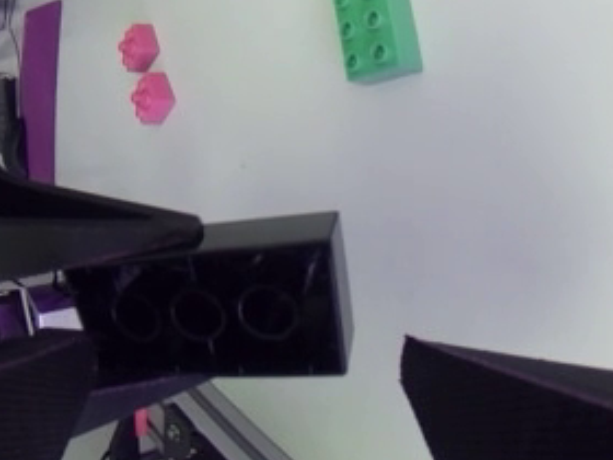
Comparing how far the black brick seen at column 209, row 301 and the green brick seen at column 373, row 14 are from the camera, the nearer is the black brick.
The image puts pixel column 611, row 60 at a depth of 0.153 metres.
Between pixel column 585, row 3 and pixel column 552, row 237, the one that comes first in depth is pixel column 585, row 3.
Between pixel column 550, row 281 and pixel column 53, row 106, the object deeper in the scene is pixel column 53, row 106.
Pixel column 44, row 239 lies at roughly 0.098 metres from the camera.
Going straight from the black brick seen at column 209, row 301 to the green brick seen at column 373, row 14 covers 0.157 metres.
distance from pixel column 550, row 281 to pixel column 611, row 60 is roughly 0.090 metres
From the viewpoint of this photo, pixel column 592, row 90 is 0.161 metres away.
